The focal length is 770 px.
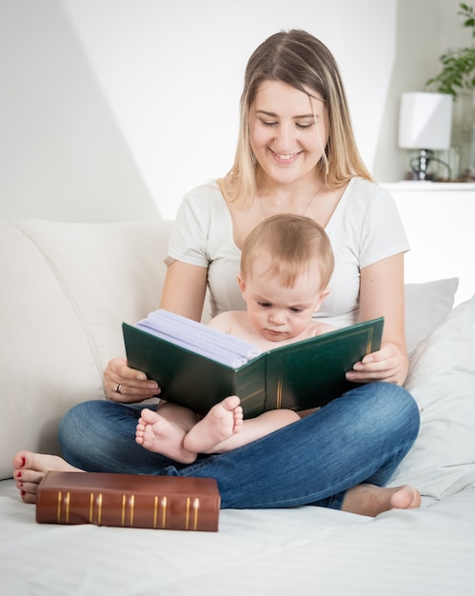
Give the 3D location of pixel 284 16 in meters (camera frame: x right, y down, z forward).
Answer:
(0.19, -1.12, 3.06)

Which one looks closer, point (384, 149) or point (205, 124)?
point (205, 124)

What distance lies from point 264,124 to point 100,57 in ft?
2.58

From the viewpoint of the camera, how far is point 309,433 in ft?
4.40

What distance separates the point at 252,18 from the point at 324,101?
1352 mm

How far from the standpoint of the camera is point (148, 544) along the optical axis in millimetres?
1090

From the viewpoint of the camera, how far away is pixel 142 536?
1123mm

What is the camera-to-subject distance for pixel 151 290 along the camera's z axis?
1929 millimetres

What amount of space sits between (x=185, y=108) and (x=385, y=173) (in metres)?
1.65

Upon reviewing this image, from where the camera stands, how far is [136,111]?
2428 mm

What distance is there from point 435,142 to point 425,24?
0.83 meters

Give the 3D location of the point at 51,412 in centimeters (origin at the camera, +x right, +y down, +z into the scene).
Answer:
(-38, 23, 157)

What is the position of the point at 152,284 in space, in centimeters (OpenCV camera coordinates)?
(-21, -3, 194)

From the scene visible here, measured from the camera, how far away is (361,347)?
136cm

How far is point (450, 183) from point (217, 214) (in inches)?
80.9

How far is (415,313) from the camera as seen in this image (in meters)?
2.18

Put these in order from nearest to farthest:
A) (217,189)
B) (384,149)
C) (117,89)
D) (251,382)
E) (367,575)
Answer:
(367,575)
(251,382)
(217,189)
(117,89)
(384,149)

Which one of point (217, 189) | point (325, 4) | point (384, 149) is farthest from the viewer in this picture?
point (384, 149)

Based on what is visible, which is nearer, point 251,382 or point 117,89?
point 251,382

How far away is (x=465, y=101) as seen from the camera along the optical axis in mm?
4465

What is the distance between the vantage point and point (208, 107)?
108 inches

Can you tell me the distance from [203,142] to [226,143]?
5.2 inches
